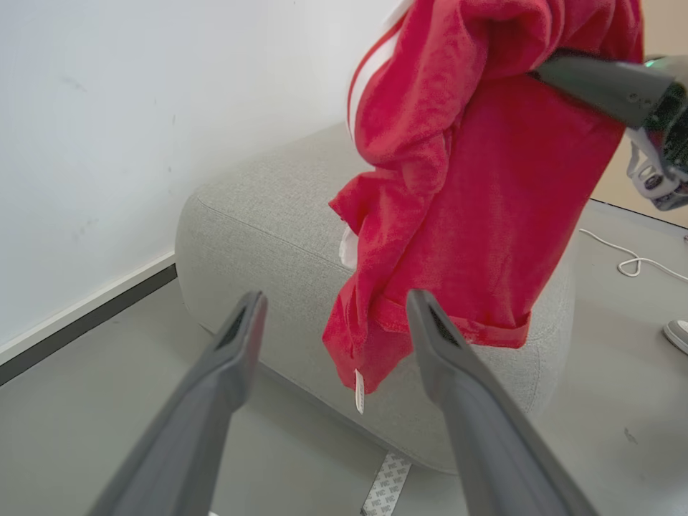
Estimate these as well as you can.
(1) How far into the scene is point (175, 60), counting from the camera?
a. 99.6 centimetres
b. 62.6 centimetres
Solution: b
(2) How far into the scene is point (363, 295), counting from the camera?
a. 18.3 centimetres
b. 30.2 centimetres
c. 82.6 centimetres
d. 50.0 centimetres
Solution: a
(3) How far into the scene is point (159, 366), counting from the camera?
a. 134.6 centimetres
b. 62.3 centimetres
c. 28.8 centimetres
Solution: b
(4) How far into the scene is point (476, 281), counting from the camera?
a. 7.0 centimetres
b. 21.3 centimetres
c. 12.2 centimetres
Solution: b
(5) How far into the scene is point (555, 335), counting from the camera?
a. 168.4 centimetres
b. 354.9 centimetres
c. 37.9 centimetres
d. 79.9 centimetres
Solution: c
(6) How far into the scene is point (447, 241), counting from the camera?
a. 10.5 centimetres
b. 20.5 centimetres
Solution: b
